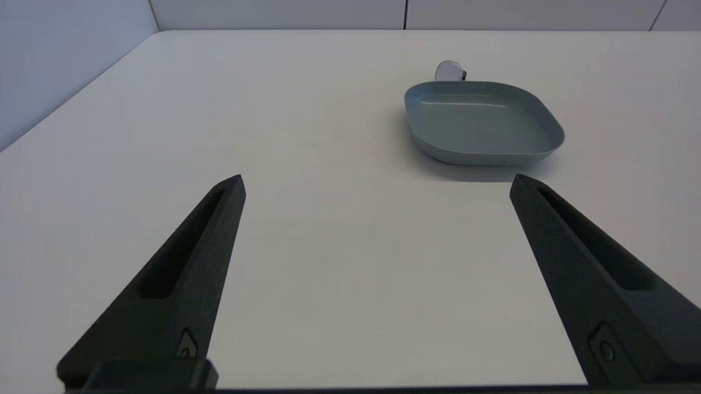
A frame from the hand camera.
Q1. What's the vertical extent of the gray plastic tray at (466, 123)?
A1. As it sits, the gray plastic tray at (466, 123) is 0.9 inches tall.

